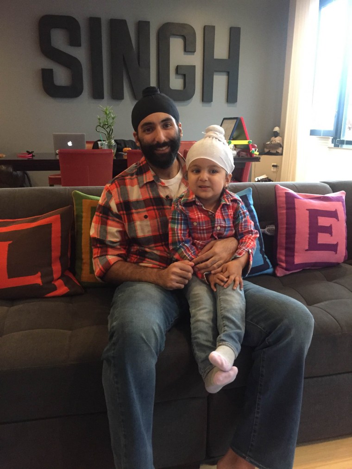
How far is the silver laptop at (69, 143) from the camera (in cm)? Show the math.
Edge pixels: (53, 144), (85, 140)
True span ≈ 32.8 cm
Span in pixels = √((85 − 53)² + (144 − 140)²) = 32 px
Focal length ≈ 350 px
Distance = focal length × true span / span in pixels = 350 × 32.8 / 32 = 358.7 cm
